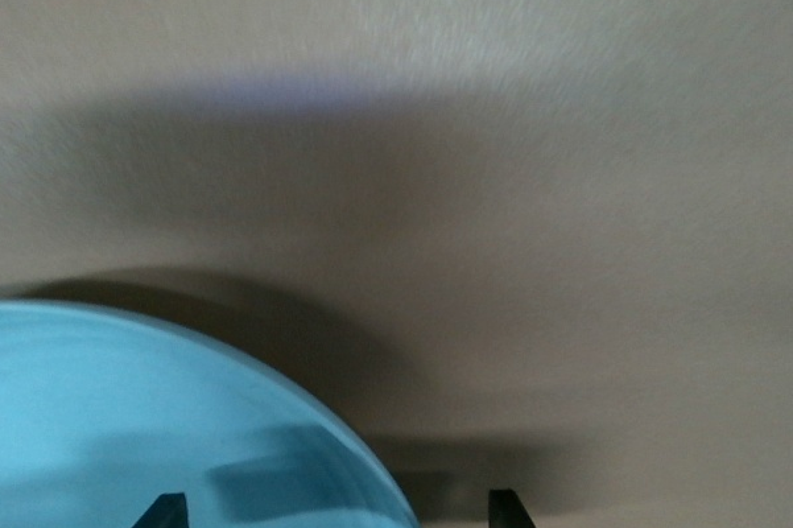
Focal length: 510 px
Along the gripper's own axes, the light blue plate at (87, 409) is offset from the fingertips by 7.2 cm to the left, 3.3 cm up and 1.3 cm back.
